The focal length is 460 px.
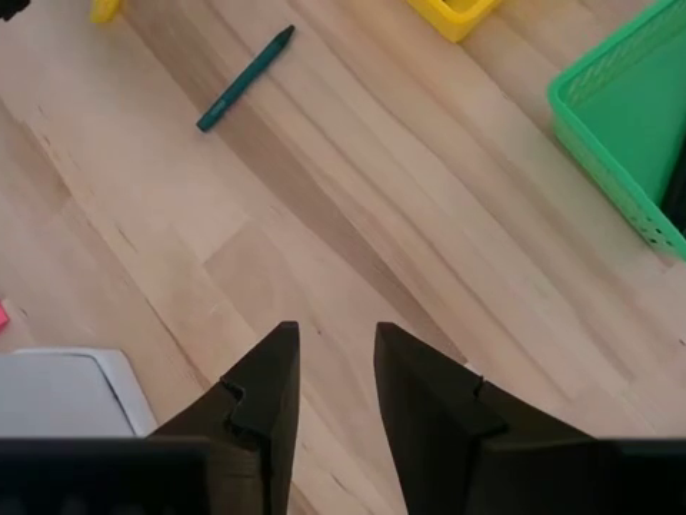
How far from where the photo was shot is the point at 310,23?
0.966 feet

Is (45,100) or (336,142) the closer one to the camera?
(336,142)

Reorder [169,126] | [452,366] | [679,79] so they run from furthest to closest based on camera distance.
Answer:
[169,126]
[679,79]
[452,366]

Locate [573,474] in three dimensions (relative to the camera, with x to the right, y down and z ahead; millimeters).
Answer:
(21, 20, 45)

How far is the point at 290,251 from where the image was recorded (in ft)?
0.96

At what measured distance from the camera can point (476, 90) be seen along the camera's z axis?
0.28 metres

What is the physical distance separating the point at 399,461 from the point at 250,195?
232 mm

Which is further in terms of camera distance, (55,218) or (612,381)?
(55,218)

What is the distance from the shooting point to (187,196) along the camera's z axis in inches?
11.93

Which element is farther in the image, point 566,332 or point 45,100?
point 45,100

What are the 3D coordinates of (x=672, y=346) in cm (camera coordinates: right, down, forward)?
(17.5, 4.8, 26.4)

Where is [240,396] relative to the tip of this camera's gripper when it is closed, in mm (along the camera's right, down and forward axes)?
(-15, 2, -42)

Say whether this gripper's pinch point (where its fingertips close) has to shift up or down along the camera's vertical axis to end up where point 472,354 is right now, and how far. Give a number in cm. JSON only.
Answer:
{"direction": "down", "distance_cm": 3.7}

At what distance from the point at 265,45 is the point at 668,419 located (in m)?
0.32

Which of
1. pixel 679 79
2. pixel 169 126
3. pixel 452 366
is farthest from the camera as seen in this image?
pixel 169 126

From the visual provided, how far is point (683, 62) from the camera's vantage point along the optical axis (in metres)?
0.26

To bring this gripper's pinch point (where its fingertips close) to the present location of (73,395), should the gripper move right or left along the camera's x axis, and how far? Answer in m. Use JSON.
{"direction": "left", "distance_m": 0.155}

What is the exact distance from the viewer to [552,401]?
0.888 feet

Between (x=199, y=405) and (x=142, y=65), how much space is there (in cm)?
31.4

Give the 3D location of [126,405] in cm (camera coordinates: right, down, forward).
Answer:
(-14.0, 9.6, 28.5)

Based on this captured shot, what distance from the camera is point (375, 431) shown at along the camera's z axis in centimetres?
28.3

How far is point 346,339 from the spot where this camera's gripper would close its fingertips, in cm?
18.0

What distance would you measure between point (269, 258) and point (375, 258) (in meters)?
0.07

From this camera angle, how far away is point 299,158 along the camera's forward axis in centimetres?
29.4

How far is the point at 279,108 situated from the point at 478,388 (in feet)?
0.84

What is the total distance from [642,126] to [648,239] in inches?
2.42

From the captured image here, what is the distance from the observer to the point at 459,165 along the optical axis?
281mm
